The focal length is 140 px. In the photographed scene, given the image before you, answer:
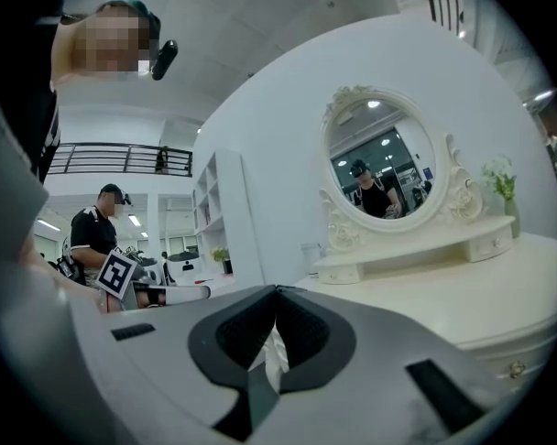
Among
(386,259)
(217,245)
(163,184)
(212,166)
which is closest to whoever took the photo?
(386,259)

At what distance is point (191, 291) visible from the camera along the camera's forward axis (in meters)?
0.20

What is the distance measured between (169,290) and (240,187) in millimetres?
1086

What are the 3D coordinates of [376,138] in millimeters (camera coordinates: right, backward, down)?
(443, -486, -373)

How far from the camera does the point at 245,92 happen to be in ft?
3.90

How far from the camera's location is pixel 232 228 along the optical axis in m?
1.01

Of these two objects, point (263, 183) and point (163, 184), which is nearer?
point (263, 183)

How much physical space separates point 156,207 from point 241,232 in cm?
239.2

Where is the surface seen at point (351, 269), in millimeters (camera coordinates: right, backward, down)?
(268, -464, 175)

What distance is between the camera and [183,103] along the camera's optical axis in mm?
2837

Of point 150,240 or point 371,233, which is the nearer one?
point 371,233

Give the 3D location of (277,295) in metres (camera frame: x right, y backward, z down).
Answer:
(-0.001, -0.099, 0.056)

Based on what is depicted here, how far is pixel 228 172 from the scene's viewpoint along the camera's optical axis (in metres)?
1.11

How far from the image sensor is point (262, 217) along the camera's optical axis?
1.06 metres

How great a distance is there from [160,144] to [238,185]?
4.05m

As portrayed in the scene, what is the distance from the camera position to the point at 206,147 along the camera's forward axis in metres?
2.02

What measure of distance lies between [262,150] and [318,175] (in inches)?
22.16

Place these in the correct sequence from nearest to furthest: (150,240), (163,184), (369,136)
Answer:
1. (369,136)
2. (150,240)
3. (163,184)

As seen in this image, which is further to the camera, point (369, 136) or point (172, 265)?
point (172, 265)

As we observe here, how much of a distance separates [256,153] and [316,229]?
80.1 centimetres

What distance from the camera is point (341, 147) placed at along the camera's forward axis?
1.961ft

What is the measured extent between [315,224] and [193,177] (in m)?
2.96

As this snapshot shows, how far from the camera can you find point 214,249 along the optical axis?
1131 mm
